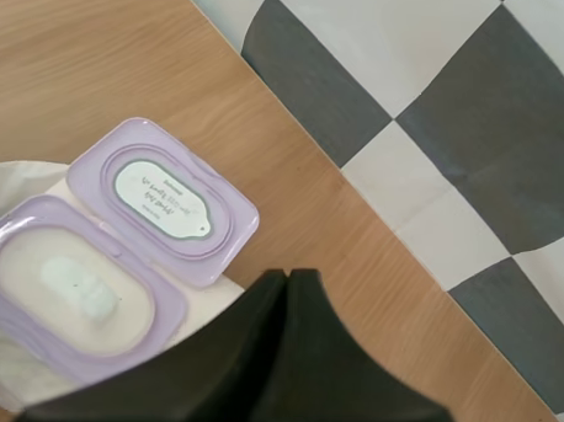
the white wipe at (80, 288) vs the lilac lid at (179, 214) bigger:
the lilac lid
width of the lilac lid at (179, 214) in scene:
0.070 metres
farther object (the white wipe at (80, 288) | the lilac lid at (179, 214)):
the lilac lid
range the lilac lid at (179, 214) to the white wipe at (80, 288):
0.069 metres
